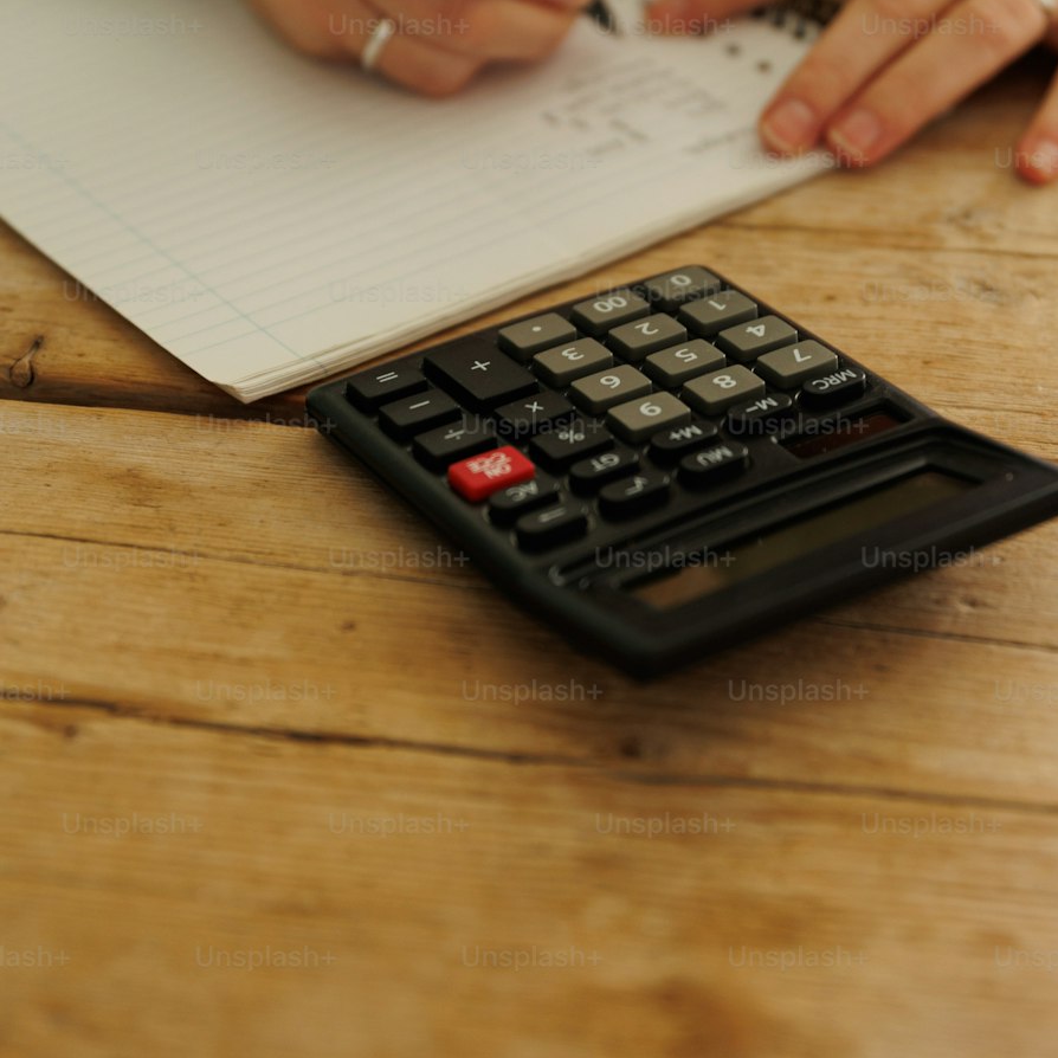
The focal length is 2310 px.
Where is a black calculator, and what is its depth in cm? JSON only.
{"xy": [679, 468], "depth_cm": 44.5}
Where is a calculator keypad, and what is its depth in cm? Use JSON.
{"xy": [612, 408], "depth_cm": 46.1}
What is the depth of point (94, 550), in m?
0.453
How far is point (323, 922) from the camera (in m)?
0.386
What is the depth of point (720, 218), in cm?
56.9
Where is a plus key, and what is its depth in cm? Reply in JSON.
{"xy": [478, 372], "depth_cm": 47.3}
